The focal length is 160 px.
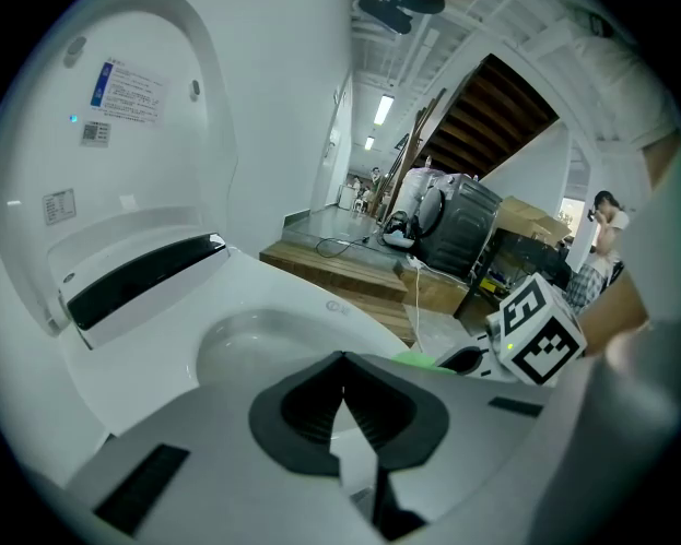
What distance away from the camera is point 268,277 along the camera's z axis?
1.097 feet

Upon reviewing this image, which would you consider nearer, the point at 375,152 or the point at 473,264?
the point at 473,264

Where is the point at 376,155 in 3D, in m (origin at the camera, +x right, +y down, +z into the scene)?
(0.940, -3.022, 3.684)

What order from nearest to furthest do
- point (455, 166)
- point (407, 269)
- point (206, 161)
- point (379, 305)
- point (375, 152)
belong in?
1. point (206, 161)
2. point (379, 305)
3. point (407, 269)
4. point (455, 166)
5. point (375, 152)

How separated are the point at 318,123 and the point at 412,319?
1.890 metres

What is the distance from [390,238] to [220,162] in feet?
4.924

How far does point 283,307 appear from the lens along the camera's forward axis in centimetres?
30.5

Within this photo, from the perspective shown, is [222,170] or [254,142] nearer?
[222,170]

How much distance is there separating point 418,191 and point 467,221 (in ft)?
3.022

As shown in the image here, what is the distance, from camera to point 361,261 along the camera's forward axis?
51.57 inches

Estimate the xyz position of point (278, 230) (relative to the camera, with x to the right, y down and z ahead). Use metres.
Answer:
(-0.479, -0.320, 1.200)

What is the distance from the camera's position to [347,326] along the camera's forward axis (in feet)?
0.991

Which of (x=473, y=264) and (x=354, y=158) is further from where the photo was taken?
(x=354, y=158)

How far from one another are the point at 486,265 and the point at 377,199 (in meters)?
3.308

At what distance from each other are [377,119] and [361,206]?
215.7cm

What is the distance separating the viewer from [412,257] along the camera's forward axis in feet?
4.475

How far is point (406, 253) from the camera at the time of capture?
1503 mm

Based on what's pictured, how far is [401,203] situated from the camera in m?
2.121

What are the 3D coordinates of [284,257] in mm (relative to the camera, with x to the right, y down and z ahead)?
(-365, -100, 1044)

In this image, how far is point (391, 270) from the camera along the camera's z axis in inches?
52.13

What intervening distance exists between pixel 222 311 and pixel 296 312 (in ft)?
0.439

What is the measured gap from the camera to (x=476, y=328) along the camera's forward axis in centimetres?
117.0

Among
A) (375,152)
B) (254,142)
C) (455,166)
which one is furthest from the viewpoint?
(375,152)
